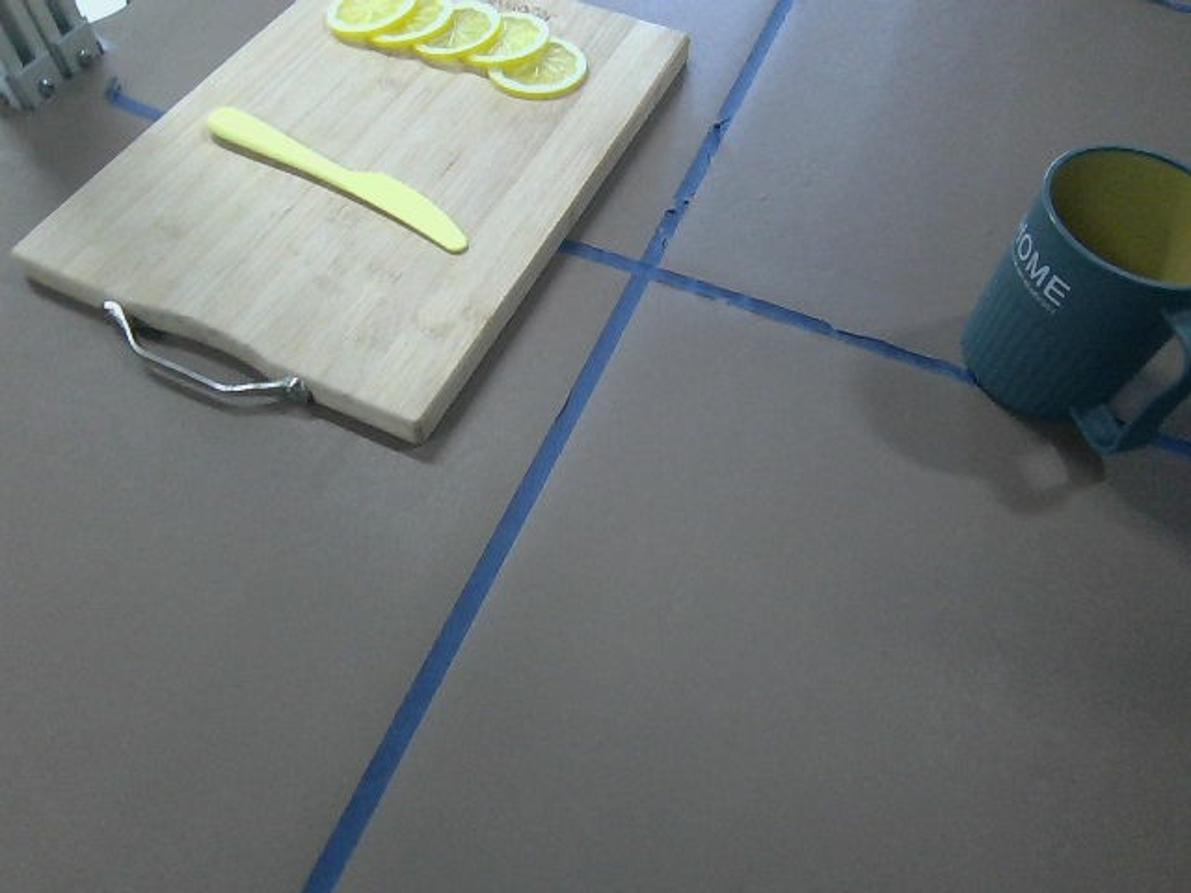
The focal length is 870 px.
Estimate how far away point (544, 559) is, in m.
0.364
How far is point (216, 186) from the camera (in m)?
0.460
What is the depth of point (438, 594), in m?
0.355
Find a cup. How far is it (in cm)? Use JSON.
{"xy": [1085, 298], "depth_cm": 34.6}
